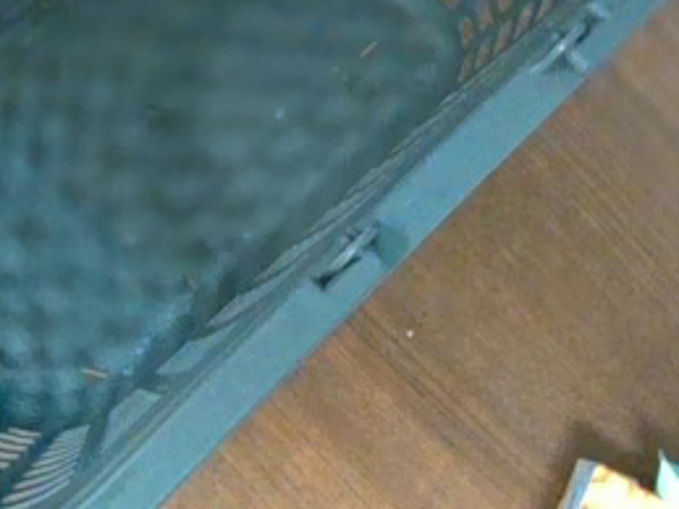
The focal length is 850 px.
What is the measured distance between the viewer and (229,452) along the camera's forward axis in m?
0.497

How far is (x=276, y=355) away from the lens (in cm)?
23.2

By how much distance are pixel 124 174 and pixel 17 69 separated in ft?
0.297

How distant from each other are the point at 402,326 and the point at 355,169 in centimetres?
10.2

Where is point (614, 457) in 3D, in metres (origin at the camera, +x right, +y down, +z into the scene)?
(0.172, 0.127, 0.544)

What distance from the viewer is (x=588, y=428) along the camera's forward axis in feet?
1.786

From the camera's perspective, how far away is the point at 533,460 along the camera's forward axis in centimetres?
53.3

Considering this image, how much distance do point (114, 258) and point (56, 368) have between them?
69 millimetres

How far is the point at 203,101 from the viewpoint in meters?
0.514

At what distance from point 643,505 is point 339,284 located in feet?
1.186

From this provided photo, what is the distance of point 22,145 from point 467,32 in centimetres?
28.1

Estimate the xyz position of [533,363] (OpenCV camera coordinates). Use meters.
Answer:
(0.122, 0.069, 0.546)

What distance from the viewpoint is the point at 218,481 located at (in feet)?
1.616

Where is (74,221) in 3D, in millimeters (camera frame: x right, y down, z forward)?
(-153, -19, 485)

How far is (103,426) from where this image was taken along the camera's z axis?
17.51 inches

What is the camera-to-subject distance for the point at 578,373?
551 millimetres

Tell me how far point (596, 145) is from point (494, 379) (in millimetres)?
178

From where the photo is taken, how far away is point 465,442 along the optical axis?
1.728 feet
